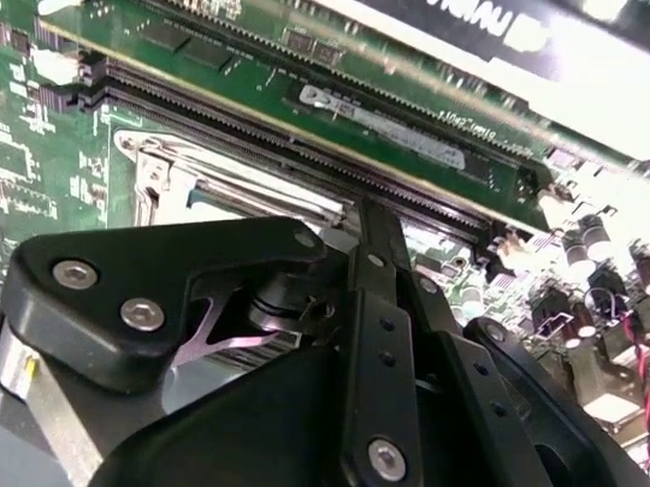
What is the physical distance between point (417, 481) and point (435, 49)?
0.056m

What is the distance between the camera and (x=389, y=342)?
84mm

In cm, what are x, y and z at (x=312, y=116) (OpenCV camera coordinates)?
(-0.3, -3.2, 12.0)

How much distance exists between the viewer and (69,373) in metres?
0.069

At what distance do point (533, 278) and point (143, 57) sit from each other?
0.147 metres

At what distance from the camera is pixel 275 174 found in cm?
16.5

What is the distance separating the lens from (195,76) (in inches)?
4.54

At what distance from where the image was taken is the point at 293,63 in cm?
13.4

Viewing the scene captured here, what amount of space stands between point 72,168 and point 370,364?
0.153m

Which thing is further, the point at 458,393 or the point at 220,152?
the point at 220,152

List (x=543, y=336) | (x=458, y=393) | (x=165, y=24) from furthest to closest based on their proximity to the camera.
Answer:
(x=543, y=336) → (x=165, y=24) → (x=458, y=393)

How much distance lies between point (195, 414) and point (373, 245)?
0.077 meters

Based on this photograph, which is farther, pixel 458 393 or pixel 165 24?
pixel 165 24

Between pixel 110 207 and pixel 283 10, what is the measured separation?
10.7 centimetres

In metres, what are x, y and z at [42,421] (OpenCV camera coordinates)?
(-0.043, 0.027, 0.073)

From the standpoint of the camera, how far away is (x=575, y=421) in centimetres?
9.3

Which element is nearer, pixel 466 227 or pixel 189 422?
pixel 189 422

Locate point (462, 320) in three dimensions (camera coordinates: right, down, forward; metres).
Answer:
(0.054, 0.030, 0.186)

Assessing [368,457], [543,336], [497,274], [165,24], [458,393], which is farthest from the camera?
[543,336]

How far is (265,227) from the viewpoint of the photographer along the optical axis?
0.360ft

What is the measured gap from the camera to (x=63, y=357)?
0.069 m

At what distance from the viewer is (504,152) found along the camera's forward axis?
14.1 centimetres

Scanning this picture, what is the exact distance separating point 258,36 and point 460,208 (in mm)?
80
